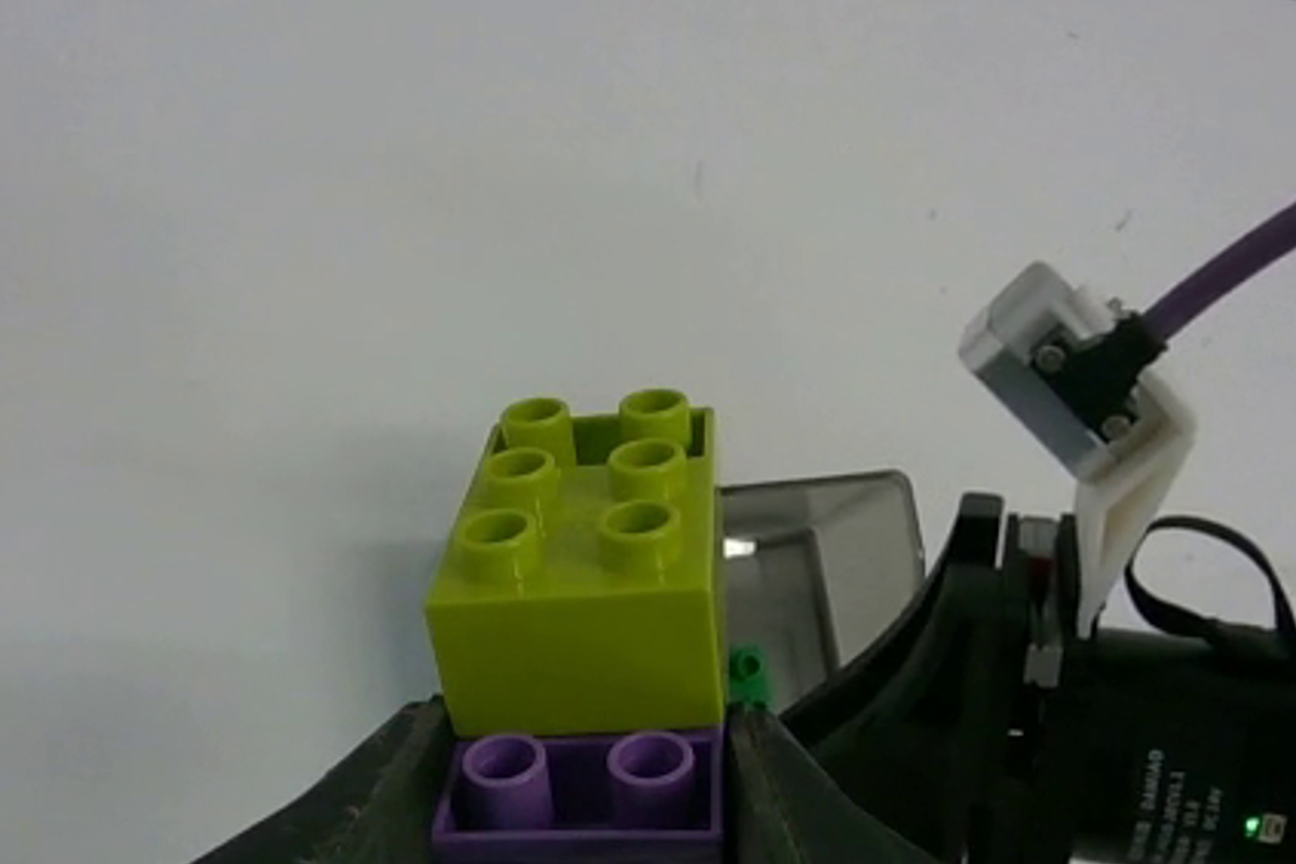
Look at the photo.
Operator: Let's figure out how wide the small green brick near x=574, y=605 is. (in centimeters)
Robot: Close to 3.2 centimeters.
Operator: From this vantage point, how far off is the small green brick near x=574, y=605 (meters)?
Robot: 0.129 meters, roughly.
